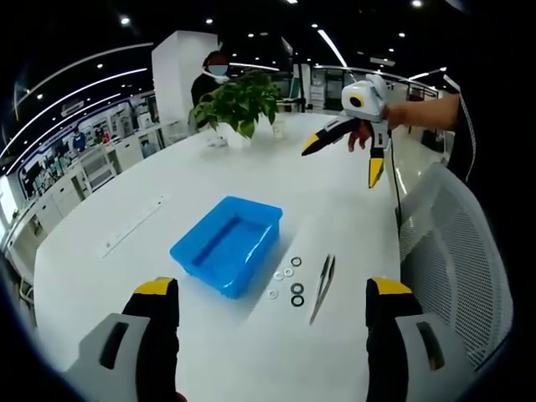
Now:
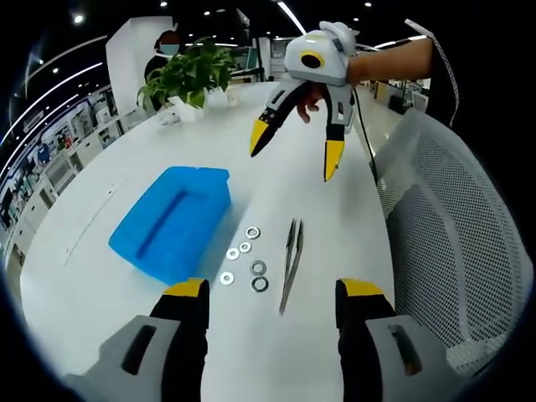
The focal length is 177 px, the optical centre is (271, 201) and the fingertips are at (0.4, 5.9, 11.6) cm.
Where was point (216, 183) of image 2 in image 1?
[270, 219]
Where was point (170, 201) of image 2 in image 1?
[225, 224]
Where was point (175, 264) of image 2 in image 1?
[231, 278]
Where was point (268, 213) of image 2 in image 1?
[309, 245]
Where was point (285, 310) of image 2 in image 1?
[313, 322]
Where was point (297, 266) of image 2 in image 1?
[327, 290]
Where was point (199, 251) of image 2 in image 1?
[252, 271]
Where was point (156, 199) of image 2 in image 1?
[214, 223]
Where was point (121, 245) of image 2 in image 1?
[182, 256]
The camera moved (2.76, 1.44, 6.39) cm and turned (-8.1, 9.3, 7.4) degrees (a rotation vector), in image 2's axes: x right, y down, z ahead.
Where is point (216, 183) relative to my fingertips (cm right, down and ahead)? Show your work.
Same point in image 1: (270, 219)
Lens distortion: too large to triangulate
Depth ≈ 25.2 cm
Right of the camera ≈ -8.1 cm
Down from the camera ≈ -2.6 cm
From the fingertips = (right, down, depth) − fingertips = (-8.1, -2.6, 25.2) − (0.4, 5.9, 11.6) = (-8.5, -8.5, 13.6) cm
Between the fingers? no
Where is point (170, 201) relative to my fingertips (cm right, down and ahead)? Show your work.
Same point in image 1: (225, 224)
Lens distortion: too large to triangulate
Depth ≈ 26.5 cm
Right of the camera ≈ -17.1 cm
Down from the camera ≈ 0.0 cm
From the fingertips = (right, down, depth) − fingertips = (-17.1, 0.0, 26.5) − (0.4, 5.9, 11.6) = (-17.5, -5.9, 14.9) cm
Between the fingers? no
